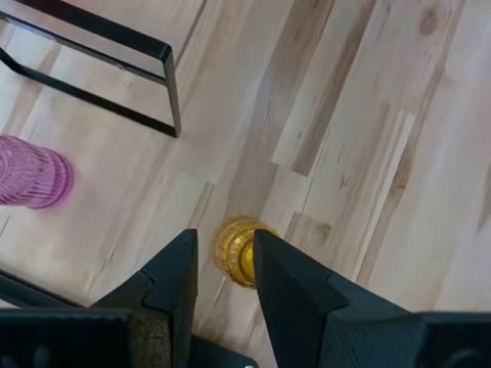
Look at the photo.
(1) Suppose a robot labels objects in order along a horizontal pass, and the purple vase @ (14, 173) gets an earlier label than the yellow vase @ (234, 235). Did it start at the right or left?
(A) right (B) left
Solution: (B)
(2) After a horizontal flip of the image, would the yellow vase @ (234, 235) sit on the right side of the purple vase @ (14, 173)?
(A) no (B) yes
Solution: (A)
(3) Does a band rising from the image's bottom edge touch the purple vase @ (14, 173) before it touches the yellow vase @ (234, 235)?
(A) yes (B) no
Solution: (B)
